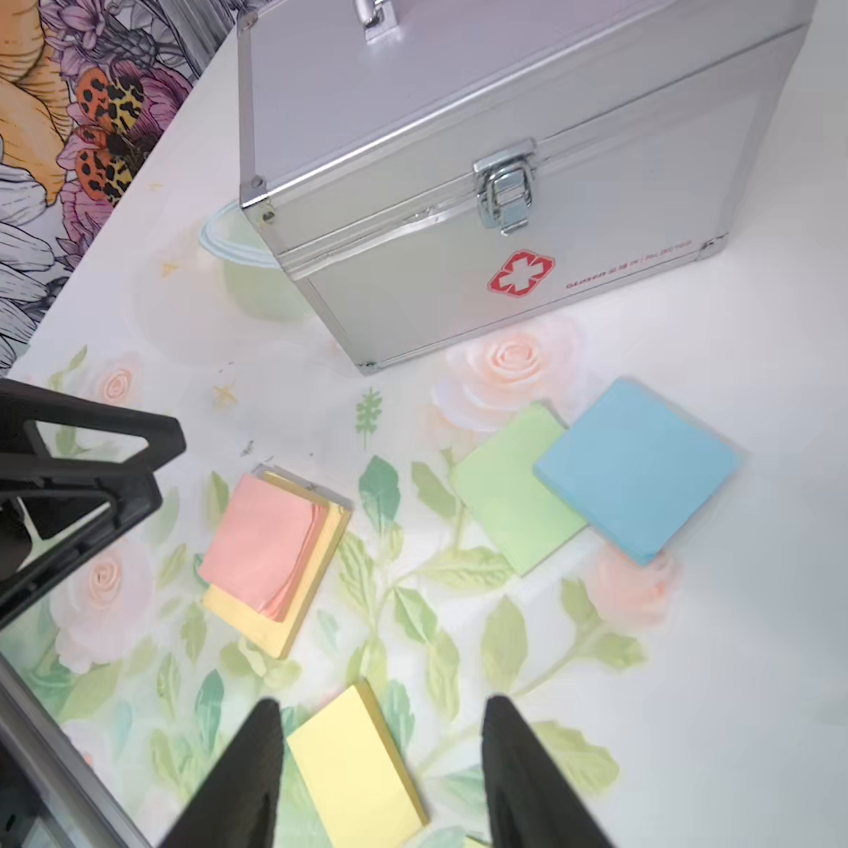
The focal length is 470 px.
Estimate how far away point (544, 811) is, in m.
0.065
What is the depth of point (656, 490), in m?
0.263
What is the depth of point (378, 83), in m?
0.231
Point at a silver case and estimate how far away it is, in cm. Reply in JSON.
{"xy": [641, 92], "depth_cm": 21.5}
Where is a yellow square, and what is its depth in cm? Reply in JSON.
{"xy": [348, 761], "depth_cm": 28.6}
